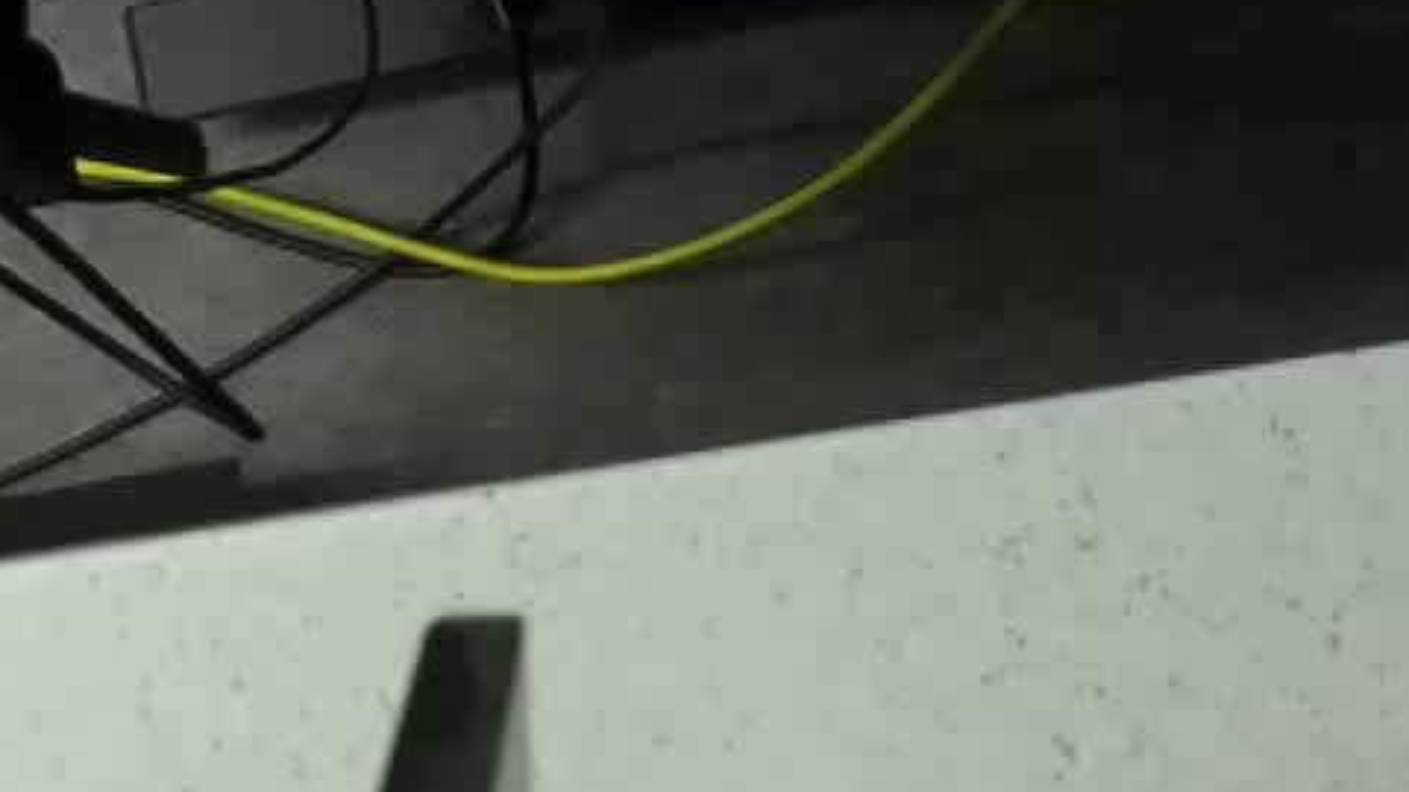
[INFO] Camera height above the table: 15.3 inches.
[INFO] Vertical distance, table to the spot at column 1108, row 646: 0.0 inches.
